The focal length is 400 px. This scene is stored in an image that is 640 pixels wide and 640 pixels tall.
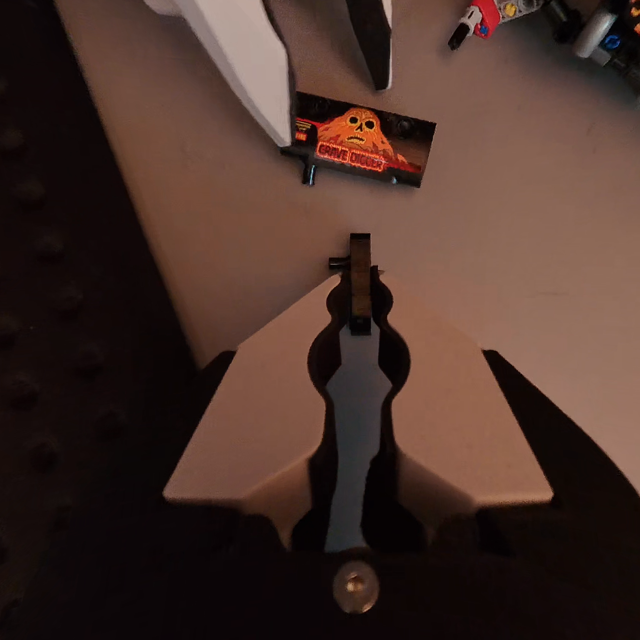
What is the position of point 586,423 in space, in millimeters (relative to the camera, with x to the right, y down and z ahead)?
(101, 39, 140)

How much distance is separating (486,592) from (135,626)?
4.2 centimetres

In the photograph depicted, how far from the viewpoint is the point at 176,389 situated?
0.147m

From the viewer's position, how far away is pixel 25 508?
140mm

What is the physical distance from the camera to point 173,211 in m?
0.168

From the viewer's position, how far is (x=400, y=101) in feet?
0.531

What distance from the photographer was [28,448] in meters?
0.142

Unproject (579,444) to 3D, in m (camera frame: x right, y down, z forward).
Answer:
(0.048, 0.023, 0.068)

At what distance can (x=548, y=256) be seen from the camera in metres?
0.148

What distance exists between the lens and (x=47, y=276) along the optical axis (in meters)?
0.149

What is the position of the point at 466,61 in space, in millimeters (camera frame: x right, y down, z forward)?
(63, -110, 160)

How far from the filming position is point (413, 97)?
0.161m

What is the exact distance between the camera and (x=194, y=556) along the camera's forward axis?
59mm
